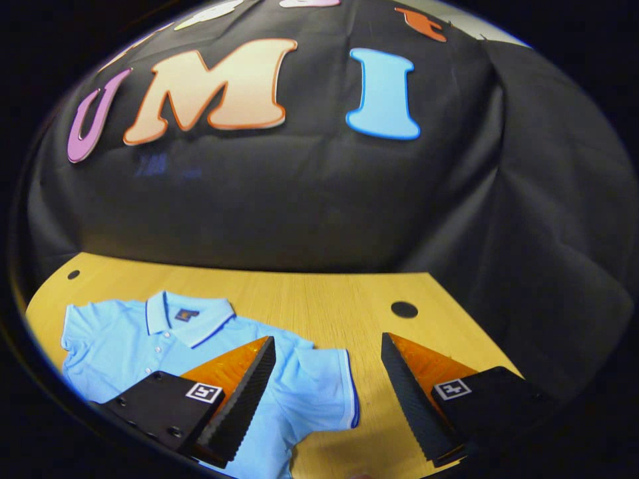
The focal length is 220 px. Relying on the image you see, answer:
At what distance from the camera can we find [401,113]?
0.363 meters

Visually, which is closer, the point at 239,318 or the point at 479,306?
the point at 239,318

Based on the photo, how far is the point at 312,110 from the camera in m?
0.338

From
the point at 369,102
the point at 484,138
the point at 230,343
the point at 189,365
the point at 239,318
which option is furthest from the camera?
the point at 484,138

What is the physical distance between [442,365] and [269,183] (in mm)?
394

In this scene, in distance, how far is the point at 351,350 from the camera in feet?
0.867

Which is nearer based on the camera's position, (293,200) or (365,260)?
(293,200)

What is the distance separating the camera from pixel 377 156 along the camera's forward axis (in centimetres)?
39.5

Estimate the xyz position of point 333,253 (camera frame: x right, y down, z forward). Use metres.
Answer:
(0.032, 0.034, 0.469)

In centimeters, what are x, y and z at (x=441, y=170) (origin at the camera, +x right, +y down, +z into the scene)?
(29.6, -19.5, 43.5)

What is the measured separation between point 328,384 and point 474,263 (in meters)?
0.657

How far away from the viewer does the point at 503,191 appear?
47.6cm

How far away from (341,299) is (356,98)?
460 millimetres

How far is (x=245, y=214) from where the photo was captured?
0.397 metres

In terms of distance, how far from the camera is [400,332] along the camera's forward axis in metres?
0.303

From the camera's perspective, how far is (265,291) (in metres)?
0.384

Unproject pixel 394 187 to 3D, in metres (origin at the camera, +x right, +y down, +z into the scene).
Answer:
(0.161, -0.130, 0.430)

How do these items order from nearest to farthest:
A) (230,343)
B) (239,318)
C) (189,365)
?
(189,365) < (230,343) < (239,318)

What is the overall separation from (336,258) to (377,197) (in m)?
0.178

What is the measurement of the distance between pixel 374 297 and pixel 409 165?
0.330 meters

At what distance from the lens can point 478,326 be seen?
297 mm

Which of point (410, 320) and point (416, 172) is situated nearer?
point (410, 320)

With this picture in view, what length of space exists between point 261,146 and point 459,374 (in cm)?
42.9
